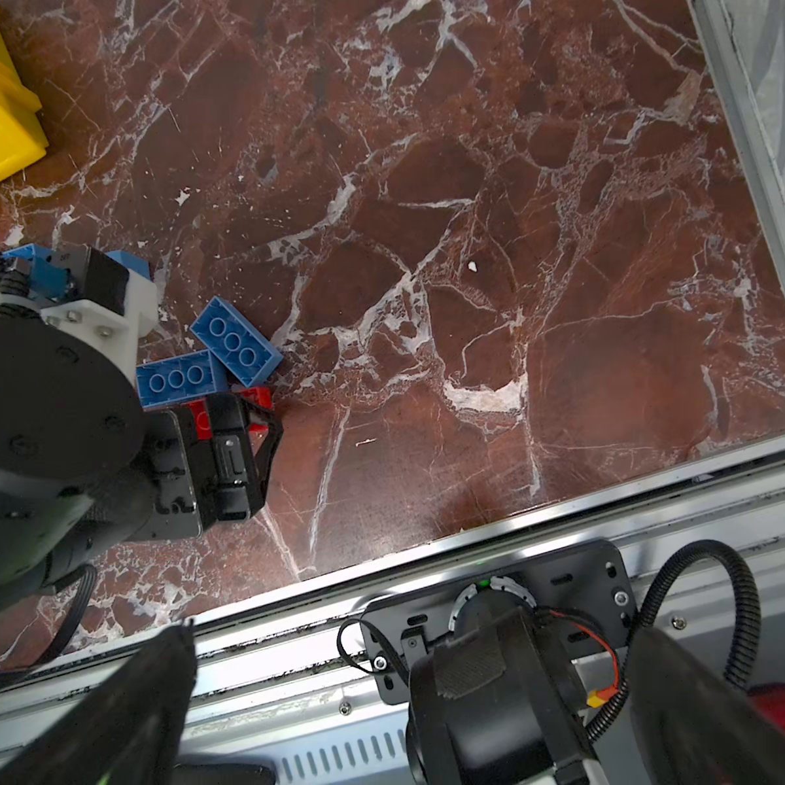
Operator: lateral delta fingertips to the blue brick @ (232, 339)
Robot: 12.8 centimeters to the left
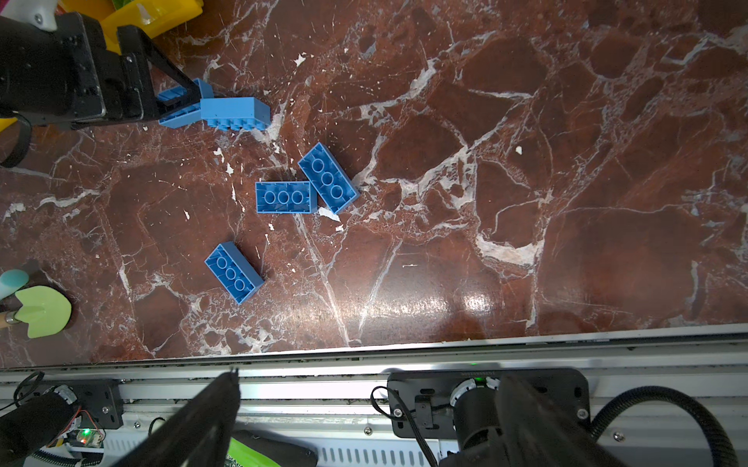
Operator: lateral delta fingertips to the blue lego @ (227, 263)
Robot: 15.6 centimeters to the left
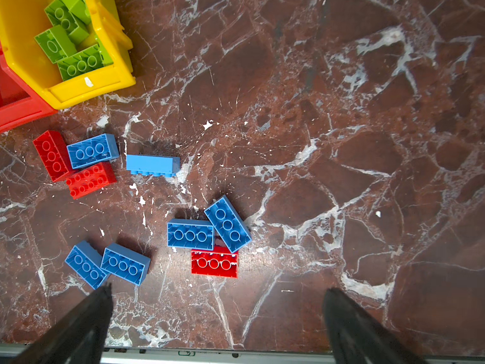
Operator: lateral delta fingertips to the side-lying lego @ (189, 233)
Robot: 3.1 centimeters to the left
